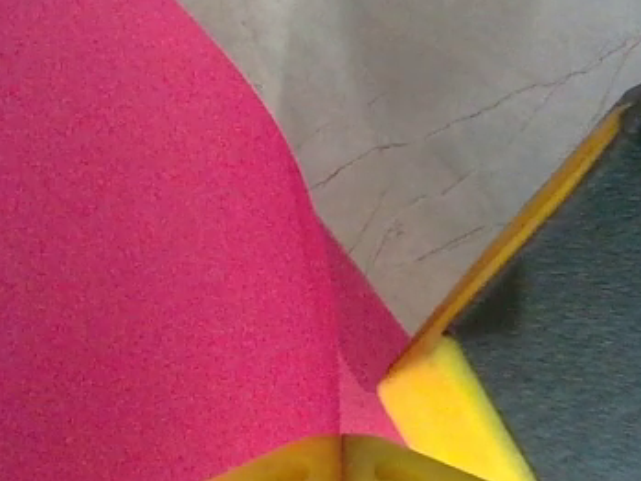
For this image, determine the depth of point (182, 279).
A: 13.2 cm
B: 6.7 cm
A: 13.2 cm
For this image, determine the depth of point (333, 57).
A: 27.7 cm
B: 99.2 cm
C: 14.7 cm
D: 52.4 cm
C: 14.7 cm
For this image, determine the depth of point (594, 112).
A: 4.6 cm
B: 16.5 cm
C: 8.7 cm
B: 16.5 cm
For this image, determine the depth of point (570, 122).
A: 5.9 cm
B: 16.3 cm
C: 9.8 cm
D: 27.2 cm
B: 16.3 cm
